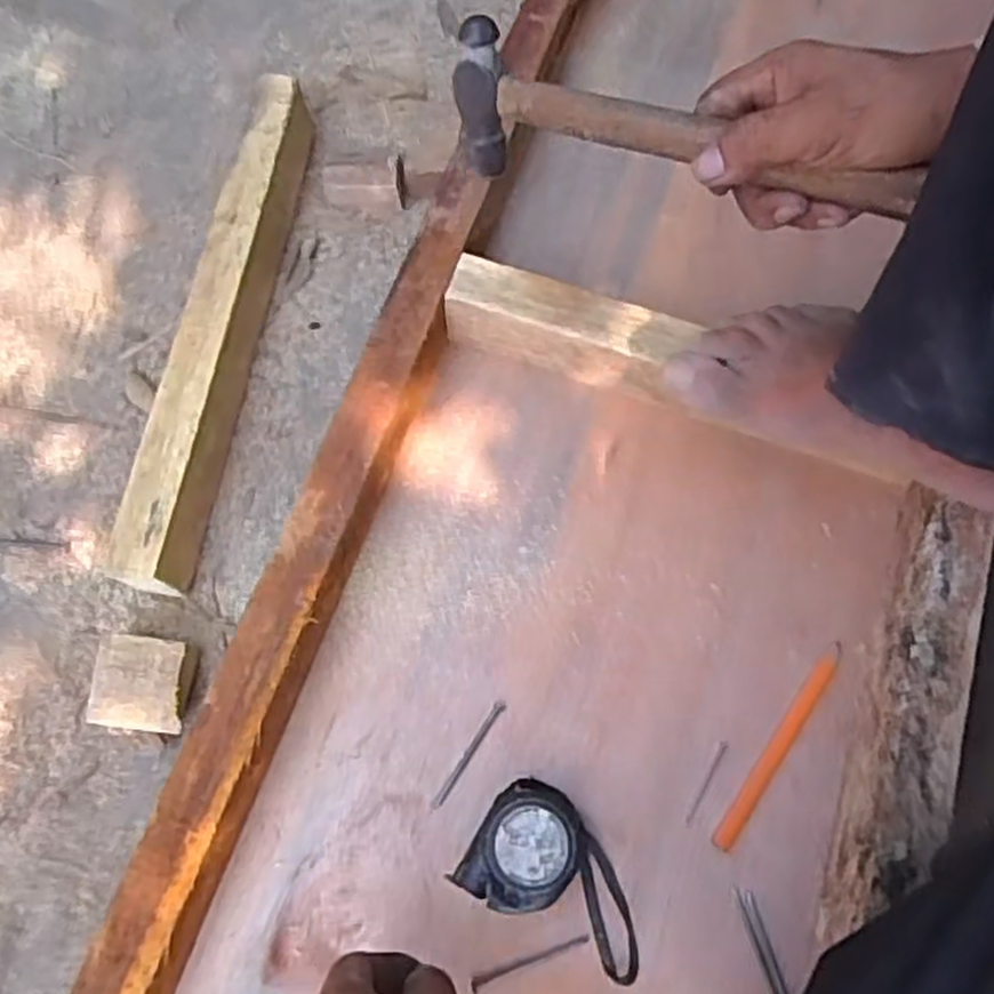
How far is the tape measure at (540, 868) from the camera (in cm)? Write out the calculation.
Edges: (459, 861), (638, 973)
Actual span parallel to the image plane ~ 11.9 cm
Apparent span = sqrt((638 - 459)**2 + (973 - 861)**2) = 211 px
Focal length ~ 840 px
Depth = focal length * actual span / apparent span = 840 * 11.9 / 211 = 47.4 cm
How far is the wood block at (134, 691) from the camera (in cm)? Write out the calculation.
Edges: (91, 676), (189, 694)
Actual span parallel to the image plane ~ 6.7 cm
Apparent span = sqrt((189 - 91)**2 + (694 - 676)**2) = 100 px
Depth = focal length * actual span / apparent span = 840 * 6.7 / 100 = 56.3 cm
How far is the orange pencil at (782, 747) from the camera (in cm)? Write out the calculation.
Edges: (837, 645), (718, 849)
Actual span parallel to the image plane ~ 14.6 cm
Apparent span = sqrt((837 - 718)**2 + (849 - 645)**2) = 236 px
Depth = focal length * actual span / apparent span = 840 * 14.6 / 236 = 52.0 cm
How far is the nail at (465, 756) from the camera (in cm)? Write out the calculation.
Edges: (503, 701), (432, 809)
Actual span parallel to the image plane ~ 7.9 cm
Apparent span = sqrt((503 - 432)**2 + (809 - 701)**2) = 129 px
Depth = focal length * actual span / apparent span = 840 * 7.9 / 129 = 51.4 cm
